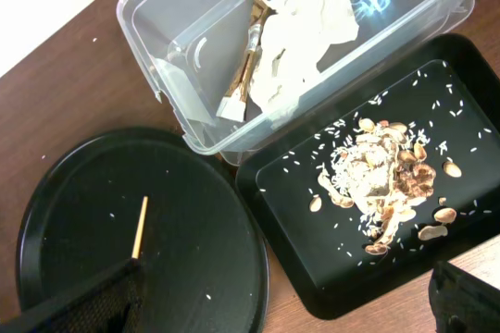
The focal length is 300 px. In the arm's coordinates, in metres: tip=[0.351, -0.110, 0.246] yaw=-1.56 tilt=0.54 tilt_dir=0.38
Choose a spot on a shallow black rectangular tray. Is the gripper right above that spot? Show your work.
Shallow black rectangular tray: pixel (318, 241)
Where the gripper would land: (332, 212)
Gap right in the picture: about -0.017 m
Gap up in the picture: about -0.034 m
Picture right, in the arm's axes = (cos(yaw), sin(yaw)) = (cos(-1.56), sin(-1.56)) = (0.011, -1.000)
Picture up, in the arm's axes = (-sin(yaw), cos(yaw)) = (1.000, 0.011)
Move = gap right * picture right + gap up * picture up = -0.017 * (0.011, -1.000) + (-0.034) * (1.000, 0.011) = (-0.034, 0.017) m
Goal = tip + move = (0.351, -0.110) + (-0.034, 0.017) = (0.317, -0.093) m
Distance to move = sqrt((-0.034)^2 + 0.017^2) = 0.038 m
Lined up (within 0.02 m)? 0.038 >= 0.02, so no
